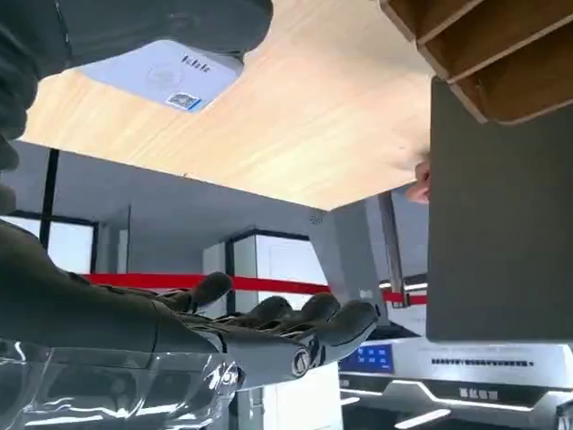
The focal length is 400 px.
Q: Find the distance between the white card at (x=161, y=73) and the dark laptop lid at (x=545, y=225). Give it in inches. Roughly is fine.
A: about 11 in
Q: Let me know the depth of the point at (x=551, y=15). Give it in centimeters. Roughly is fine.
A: about 16 cm
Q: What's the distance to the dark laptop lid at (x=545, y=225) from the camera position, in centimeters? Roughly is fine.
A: about 24 cm
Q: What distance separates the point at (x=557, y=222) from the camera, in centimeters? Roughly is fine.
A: about 23 cm
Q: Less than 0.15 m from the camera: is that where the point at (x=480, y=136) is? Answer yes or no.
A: no
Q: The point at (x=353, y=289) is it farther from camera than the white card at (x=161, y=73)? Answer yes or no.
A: yes
